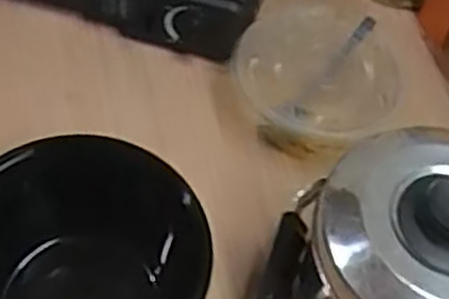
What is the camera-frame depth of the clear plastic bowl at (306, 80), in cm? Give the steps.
Opposite edges: (234, 80), (401, 81)
Physical size parallel to the image plane ≈ 13.7 cm
Size in pixels = sqrt((401 - 234)^2 + (81 - 80)^2) = 167 px
Focal length ≈ 760 px
Depth = focal length * physical size / size in pixels = 760 * 13.7 / 167 = 62.3 cm
